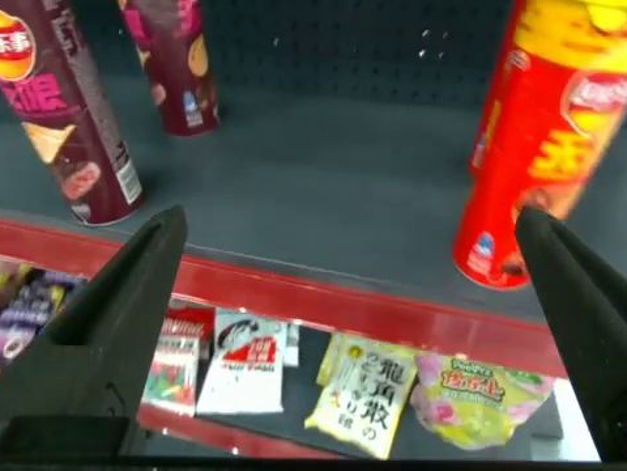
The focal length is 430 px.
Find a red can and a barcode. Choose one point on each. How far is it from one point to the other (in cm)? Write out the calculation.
Red can: pixel (162, 20), depth ≈ 37.9 cm
Barcode: pixel (127, 175), depth ≈ 37.5 cm
Gap in the image plane ≈ 14.2 cm
Depth gap = 37.9 - 37.5 = 0.4 cm
Total distance = √(gap in the image plane² + depth gap²) = √(14.2² + 0.4²) = 14.2 cm
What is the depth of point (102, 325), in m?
0.084
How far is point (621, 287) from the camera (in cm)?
9.3
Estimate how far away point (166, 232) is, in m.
0.112
